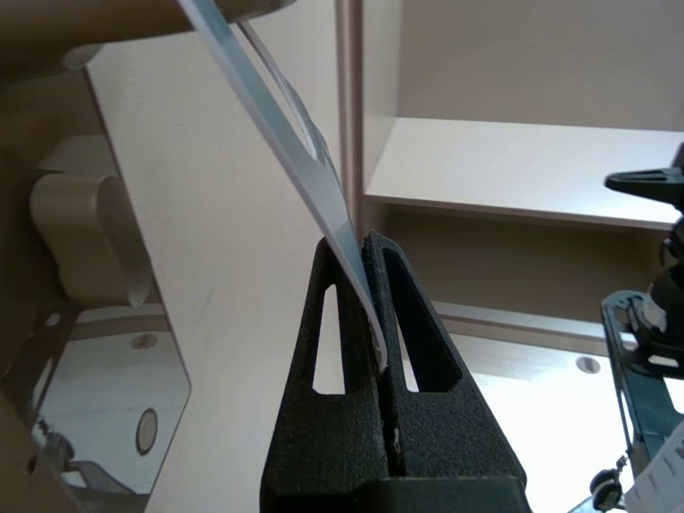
<question>How far is the surface at x=492, y=349 from where the picture was taken?
[1] 108.2 inches
[2] 24.6 inches
[3] 51.6 inches
[4] 227.2 inches</question>
<answer>[3] 51.6 inches</answer>
<question>Measure the straight-line distance from the surface at x=490, y=236 to the surface at x=361, y=145.
[1] 7.4 inches
[2] 14.3 inches
[3] 27.5 inches</question>
<answer>[3] 27.5 inches</answer>
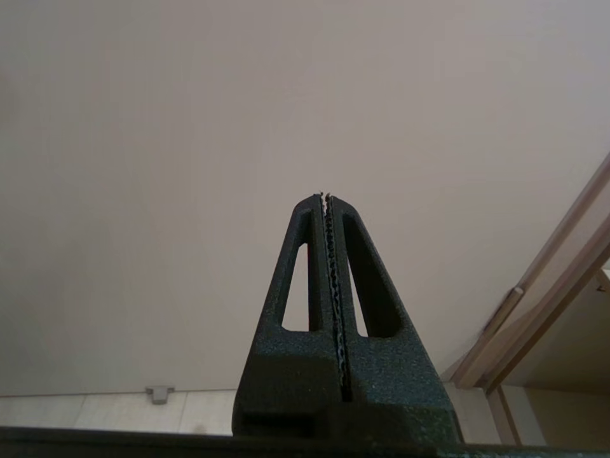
<question>How far is the surface at x=577, y=187 from where the picture was taken?
[1] 21.3 inches
[2] 13.4 inches</question>
<answer>[1] 21.3 inches</answer>
<question>Measure the straight-line distance from the surface at x=460, y=156 to the surface at x=577, y=187.
[1] 7.1 inches
[2] 3.9 inches</question>
<answer>[1] 7.1 inches</answer>
